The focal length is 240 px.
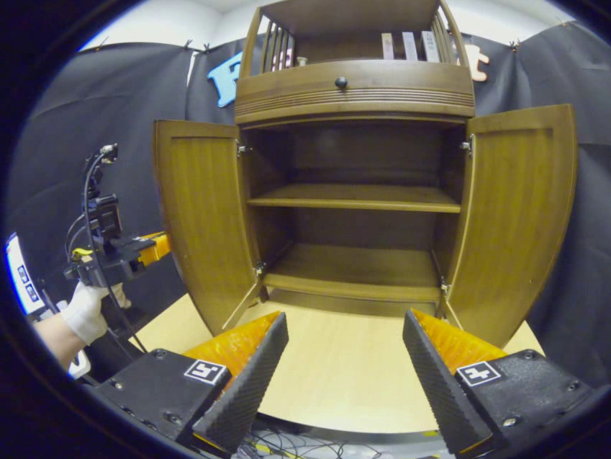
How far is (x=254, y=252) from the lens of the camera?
1.897 feet

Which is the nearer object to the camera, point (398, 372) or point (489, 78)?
point (398, 372)

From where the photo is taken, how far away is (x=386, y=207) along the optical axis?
16.71 inches

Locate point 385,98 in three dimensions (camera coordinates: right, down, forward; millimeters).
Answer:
(134, -273, 338)

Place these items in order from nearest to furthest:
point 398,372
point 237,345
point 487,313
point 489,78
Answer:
point 237,345, point 487,313, point 398,372, point 489,78

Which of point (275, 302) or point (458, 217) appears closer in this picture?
point (458, 217)

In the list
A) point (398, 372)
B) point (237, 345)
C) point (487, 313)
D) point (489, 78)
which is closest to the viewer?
point (237, 345)

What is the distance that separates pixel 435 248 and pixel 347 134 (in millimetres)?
488

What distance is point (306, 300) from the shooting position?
0.637m

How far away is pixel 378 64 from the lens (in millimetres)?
316

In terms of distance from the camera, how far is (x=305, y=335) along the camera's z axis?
50.2cm

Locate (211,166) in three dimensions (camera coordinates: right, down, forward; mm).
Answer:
(-183, -131, 397)

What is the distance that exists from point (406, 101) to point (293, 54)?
589 millimetres

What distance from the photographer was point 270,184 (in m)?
0.619

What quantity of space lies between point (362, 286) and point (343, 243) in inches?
10.41

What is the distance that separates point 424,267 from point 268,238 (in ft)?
1.530

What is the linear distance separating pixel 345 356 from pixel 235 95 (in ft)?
2.273

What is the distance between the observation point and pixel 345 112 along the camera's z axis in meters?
0.374

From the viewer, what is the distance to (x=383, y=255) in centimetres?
69.9

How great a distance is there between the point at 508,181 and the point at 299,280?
1.772 feet

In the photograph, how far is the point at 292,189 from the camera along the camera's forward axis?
0.616 metres

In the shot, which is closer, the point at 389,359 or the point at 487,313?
the point at 487,313

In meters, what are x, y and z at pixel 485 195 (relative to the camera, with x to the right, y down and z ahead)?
(0.292, -0.064, 0.290)
